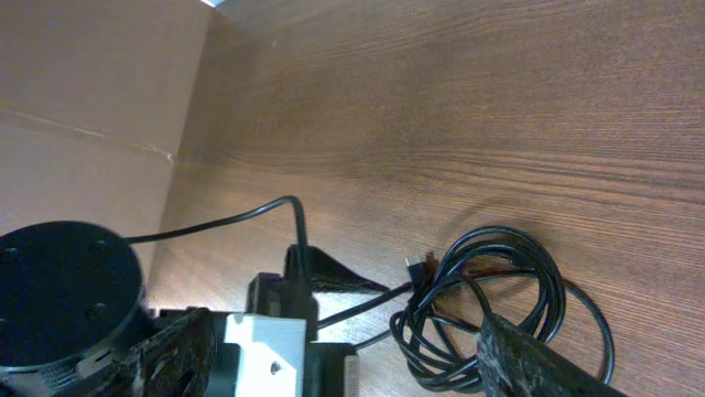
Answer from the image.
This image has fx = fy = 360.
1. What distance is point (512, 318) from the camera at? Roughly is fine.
31 centimetres
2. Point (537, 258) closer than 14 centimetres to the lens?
No
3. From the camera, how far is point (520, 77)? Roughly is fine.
35 centimetres
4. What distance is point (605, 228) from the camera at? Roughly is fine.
28 centimetres
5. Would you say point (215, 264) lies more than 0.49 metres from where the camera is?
Yes
